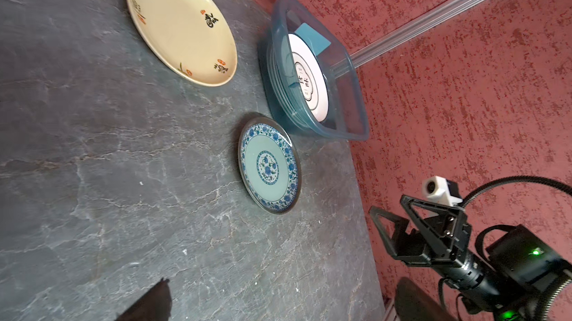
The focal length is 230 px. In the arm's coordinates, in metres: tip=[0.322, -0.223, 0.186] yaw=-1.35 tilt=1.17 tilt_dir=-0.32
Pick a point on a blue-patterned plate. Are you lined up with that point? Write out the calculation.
Blue-patterned plate: pixel (269, 160)
Going straight down, the gripper lands at: (118, 286)
Offset right in the image ≈ 0.175 m
Offset up in the image ≈ 0.174 m
Image right, in the arm's axes = (cos(yaw), sin(yaw)) = (cos(-1.35), sin(-1.35)) = (0.219, -0.976)
Image up, in the arm's axes = (-sin(yaw), cos(yaw)) = (0.976, 0.219)
Move = offset right * image right + offset up * image up = 0.175 * (0.219, -0.976) + 0.174 * (0.976, 0.219) = (0.208, -0.133) m
Target = tip + move = (0.322, -0.223) + (0.208, -0.133) = (0.530, -0.356) m
Length of the move = sqrt(0.208^2 + (-0.133)^2) = 0.247 m
Lined up (within 0.02 m)? 0.247 >= 0.02, so no
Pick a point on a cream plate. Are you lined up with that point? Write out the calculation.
Cream plate: pixel (180, 22)
Going straight down, the gripper lands at: (118, 286)
Offset right in the image ≈ -0.010 m (measured parallel to the ground, though from here the point appears right of the landing spot)
Offset up in the image ≈ 0.299 m
Image right, in the arm's axes = (cos(yaw), sin(yaw)) = (cos(-1.35), sin(-1.35)) = (0.219, -0.976)
Image up, in the arm's axes = (-sin(yaw), cos(yaw)) = (0.976, 0.219)
Move = offset right * image right + offset up * image up = -0.010 * (0.219, -0.976) + 0.299 * (0.976, 0.219) = (0.290, 0.075) m
Target = tip + move = (0.322, -0.223) + (0.290, 0.075) = (0.612, -0.148) m
Length of the move = sqrt(0.290^2 + 0.075^2) = 0.300 m
Lined up (within 0.02 m)? 0.300 >= 0.02, so no
